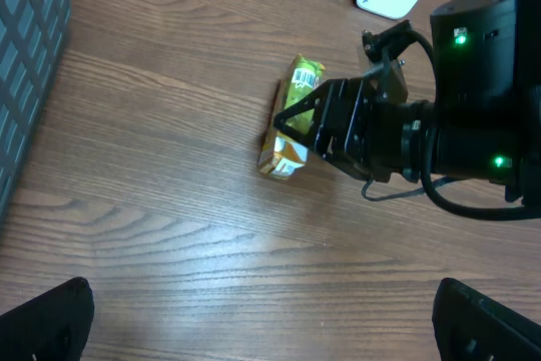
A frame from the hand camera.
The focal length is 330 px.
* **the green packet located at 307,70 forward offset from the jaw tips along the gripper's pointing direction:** 32.4 cm.
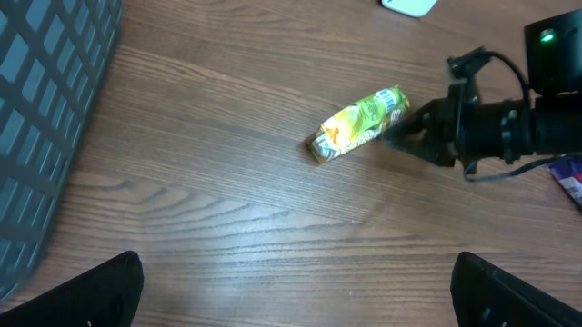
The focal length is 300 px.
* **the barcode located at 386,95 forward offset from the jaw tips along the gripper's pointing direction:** 30.9 cm.
